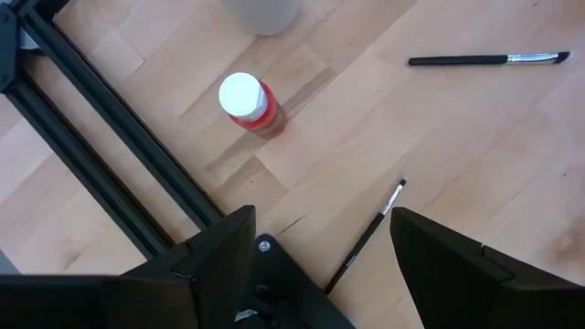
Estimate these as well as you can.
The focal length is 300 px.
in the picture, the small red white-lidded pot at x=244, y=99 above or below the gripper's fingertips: Above.
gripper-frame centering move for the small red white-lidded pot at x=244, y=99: 4.1 centimeters left / 3.3 centimeters up.
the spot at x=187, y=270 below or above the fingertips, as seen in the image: Below.
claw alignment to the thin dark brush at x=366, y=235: 5.4 centimeters right / 9.4 centimeters down.
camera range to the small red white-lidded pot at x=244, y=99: 17.9 centimeters.
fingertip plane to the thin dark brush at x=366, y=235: 13.5 centimeters.
